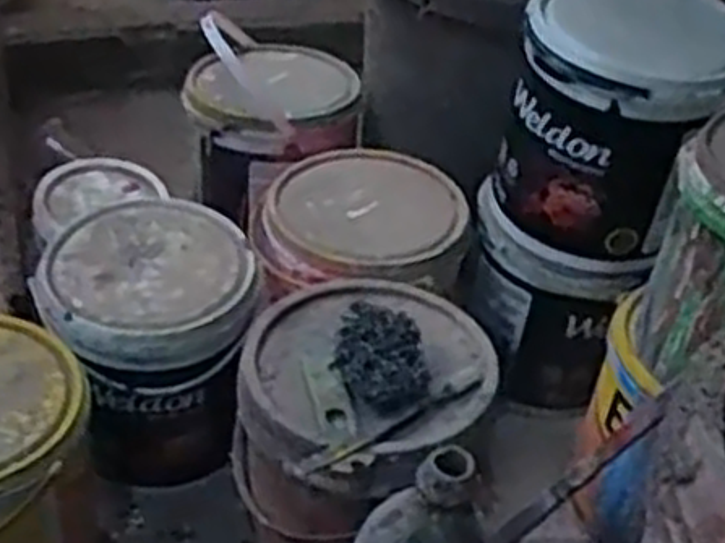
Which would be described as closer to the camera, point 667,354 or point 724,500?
point 724,500

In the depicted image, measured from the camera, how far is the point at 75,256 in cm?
93.7

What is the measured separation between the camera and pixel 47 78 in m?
1.499

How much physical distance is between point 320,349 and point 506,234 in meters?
0.252

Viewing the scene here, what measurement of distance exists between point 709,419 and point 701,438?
1.3cm

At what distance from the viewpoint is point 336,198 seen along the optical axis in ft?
3.365

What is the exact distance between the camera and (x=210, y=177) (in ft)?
3.937

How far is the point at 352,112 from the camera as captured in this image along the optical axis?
115.0 centimetres

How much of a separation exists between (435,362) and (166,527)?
294mm

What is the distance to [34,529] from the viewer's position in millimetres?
774

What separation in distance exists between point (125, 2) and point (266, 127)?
2.409 ft

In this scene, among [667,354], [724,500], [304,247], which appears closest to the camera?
[724,500]

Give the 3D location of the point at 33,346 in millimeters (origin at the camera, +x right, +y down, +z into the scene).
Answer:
(-245, 56, 832)

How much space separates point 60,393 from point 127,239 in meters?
0.207

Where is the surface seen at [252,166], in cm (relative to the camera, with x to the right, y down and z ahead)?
(-11.2, -10.6, 114.6)

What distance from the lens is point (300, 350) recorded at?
85.6 centimetres

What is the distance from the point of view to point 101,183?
3.738 ft

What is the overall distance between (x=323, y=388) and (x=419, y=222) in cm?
24.1

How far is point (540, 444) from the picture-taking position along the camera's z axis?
112.4cm

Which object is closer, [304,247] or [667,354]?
[667,354]

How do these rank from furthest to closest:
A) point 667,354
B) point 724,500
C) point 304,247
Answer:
point 304,247 → point 667,354 → point 724,500

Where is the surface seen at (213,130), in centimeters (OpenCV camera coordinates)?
(-15.0, -14.0, 113.0)
